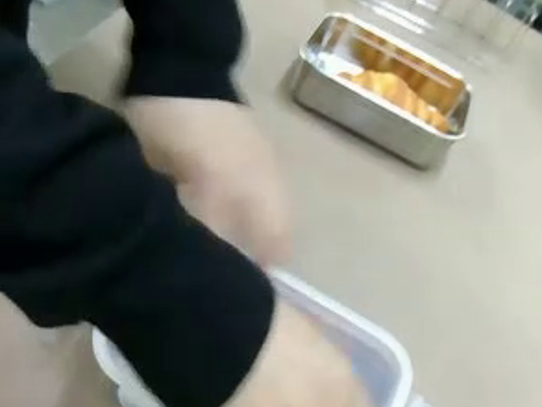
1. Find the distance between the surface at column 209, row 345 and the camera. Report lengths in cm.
About 30.8 centimeters
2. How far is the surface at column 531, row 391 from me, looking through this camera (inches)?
About 21.3 inches
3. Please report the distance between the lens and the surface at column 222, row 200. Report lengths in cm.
About 47.5 centimeters
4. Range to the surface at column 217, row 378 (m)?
About 0.313 meters
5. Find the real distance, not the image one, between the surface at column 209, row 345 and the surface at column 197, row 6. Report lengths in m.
About 0.274 meters
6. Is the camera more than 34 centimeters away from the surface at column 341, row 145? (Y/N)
Y
